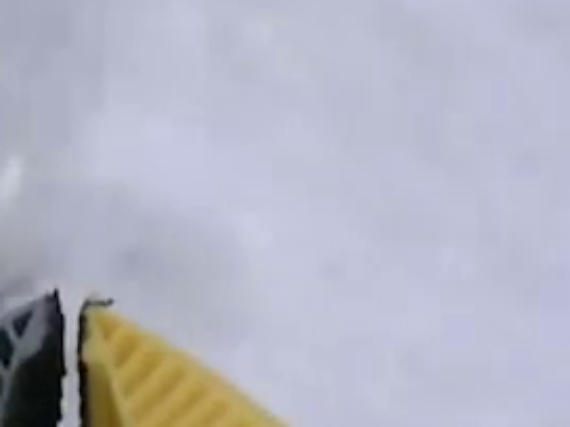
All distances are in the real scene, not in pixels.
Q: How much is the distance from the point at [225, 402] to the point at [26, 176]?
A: roughly 48 mm
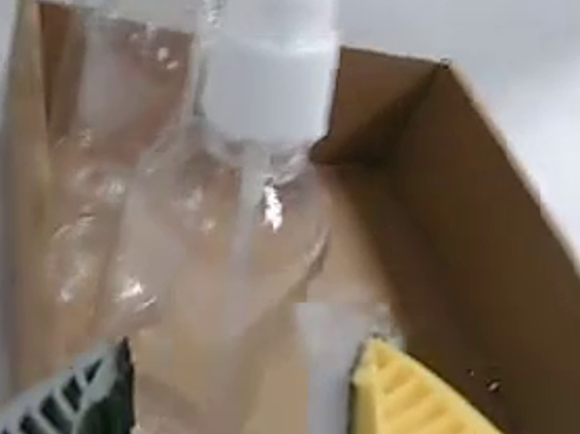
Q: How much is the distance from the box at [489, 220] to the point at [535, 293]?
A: roughly 32 mm
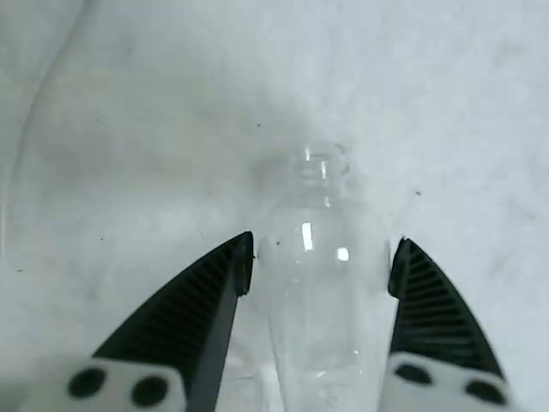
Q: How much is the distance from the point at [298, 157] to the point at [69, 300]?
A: roughly 113 mm
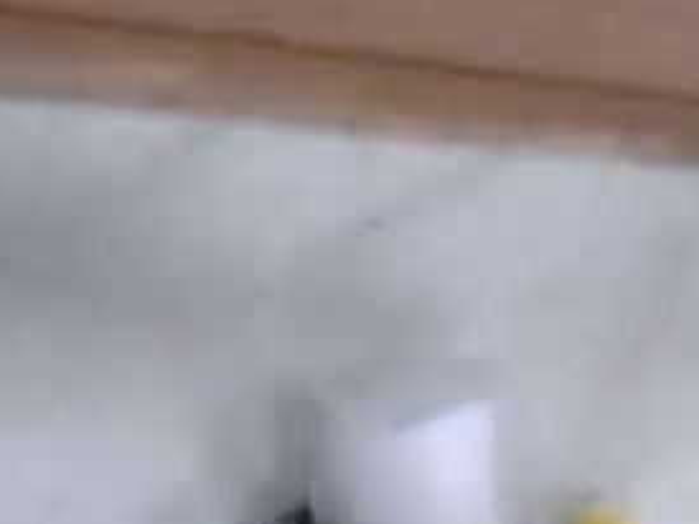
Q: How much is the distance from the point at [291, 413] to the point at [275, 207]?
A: roughly 22 mm
